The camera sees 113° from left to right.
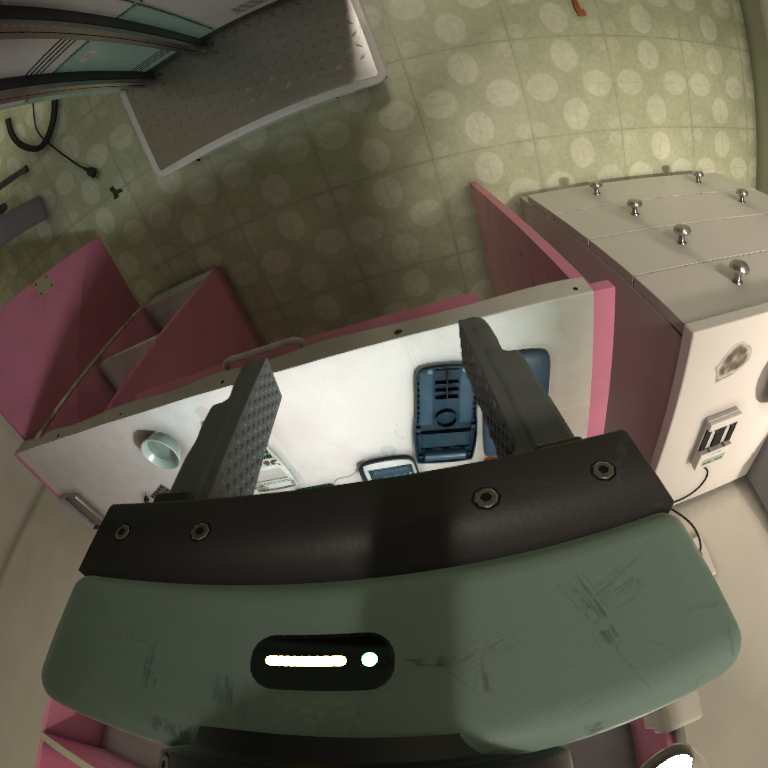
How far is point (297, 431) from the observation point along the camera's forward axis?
48.5 cm

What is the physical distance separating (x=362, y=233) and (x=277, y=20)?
601 millimetres

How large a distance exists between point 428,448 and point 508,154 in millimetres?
809

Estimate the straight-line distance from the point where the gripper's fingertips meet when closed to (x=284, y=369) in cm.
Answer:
28.9

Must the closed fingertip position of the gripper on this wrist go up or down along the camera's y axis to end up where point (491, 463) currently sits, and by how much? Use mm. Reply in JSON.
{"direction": "down", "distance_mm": 23}

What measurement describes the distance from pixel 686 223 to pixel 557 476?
0.814m

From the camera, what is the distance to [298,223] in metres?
0.982

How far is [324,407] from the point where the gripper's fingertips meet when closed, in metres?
0.315

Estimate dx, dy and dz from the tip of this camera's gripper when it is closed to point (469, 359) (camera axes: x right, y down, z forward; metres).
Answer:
(0.037, 0.001, -0.020)

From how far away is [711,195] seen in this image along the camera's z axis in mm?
624

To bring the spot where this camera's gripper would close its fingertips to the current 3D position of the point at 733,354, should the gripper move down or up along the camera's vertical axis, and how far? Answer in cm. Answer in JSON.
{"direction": "up", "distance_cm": 2.8}

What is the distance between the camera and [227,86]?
0.614 meters

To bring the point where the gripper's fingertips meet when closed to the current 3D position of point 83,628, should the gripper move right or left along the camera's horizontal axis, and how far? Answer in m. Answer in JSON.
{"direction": "left", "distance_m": 0.044}

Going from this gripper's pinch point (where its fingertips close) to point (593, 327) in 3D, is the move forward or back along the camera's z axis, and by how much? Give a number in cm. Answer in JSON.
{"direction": "forward", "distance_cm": 23.4}

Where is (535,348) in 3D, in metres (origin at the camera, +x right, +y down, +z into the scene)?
(0.165, -0.039, 0.404)

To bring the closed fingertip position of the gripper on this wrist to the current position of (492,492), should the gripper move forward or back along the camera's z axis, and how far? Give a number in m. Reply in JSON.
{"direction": "back", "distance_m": 0.093}

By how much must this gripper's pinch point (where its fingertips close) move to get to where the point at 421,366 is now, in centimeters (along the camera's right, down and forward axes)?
(4.8, -0.9, 26.9)

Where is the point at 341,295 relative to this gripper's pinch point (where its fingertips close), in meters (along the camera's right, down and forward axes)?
(-0.118, -0.251, 0.974)

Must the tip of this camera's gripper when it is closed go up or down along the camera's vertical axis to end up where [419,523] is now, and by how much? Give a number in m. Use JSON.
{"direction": "down", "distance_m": 0.031}

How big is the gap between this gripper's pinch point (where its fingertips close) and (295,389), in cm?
30.3
